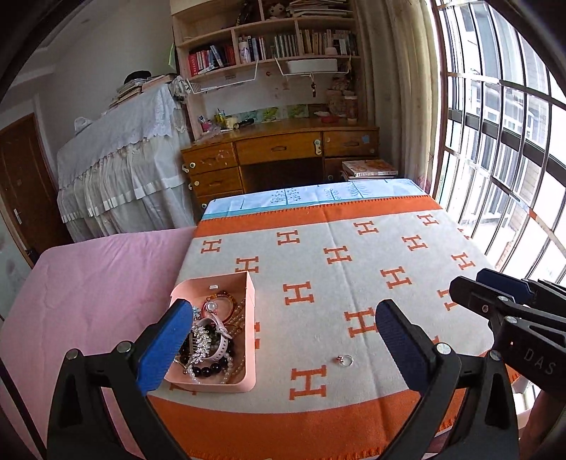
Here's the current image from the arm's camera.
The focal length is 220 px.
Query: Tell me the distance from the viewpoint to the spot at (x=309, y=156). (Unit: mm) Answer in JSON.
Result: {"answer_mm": 1169}
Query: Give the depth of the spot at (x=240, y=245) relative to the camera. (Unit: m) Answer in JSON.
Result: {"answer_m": 0.466}
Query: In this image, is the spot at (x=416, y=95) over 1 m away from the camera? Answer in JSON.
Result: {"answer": false}
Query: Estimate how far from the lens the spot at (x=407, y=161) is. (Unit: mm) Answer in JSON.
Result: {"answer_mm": 812}
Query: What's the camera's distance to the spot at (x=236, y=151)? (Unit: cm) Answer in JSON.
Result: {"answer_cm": 116.3}
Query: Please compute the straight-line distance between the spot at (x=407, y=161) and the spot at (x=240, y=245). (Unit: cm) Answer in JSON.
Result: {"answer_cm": 82.2}
